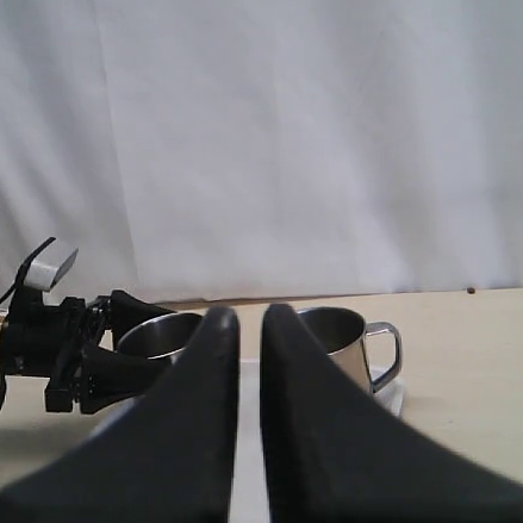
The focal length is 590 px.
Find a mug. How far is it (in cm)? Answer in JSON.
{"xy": [341, 329], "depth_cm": 50.1}
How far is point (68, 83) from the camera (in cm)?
71.5
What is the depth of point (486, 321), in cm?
59.5
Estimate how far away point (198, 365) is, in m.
0.090
